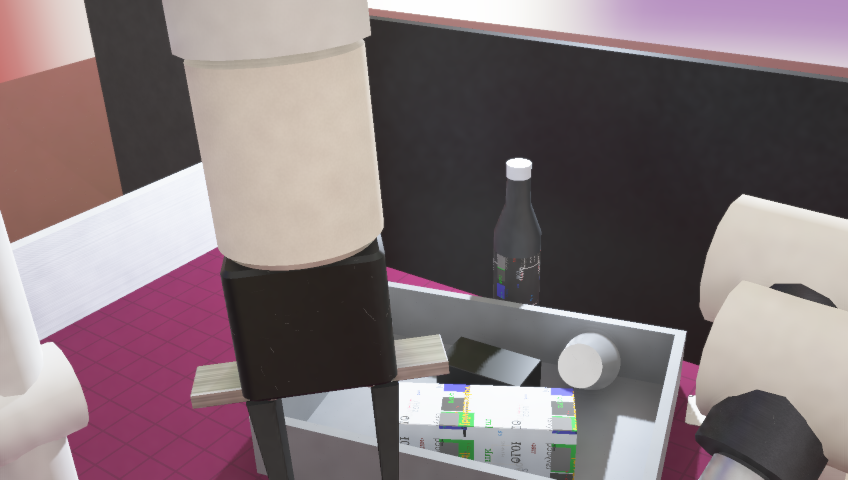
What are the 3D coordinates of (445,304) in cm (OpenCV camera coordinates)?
(2.7, 8.1, 109.5)

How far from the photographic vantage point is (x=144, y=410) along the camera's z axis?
1021 mm

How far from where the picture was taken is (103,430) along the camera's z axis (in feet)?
3.249

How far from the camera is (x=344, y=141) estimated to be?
26.7 cm

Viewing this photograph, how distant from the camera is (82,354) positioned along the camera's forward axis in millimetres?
1129

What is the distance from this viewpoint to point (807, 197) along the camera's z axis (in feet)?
3.812

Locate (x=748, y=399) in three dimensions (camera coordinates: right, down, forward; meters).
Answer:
(0.193, 0.095, 0.517)

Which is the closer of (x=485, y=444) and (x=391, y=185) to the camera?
(x=485, y=444)

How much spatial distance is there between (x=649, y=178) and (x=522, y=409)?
0.527 metres

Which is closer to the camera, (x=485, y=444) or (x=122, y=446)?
(x=485, y=444)

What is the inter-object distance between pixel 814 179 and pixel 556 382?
44.8cm

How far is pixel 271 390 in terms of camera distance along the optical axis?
0.295 meters

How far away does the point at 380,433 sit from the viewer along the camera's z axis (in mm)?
319

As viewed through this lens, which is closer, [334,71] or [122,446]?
[334,71]

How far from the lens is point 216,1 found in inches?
9.51

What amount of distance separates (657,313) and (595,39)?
14.386ft

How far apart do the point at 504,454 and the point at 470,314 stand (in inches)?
9.52
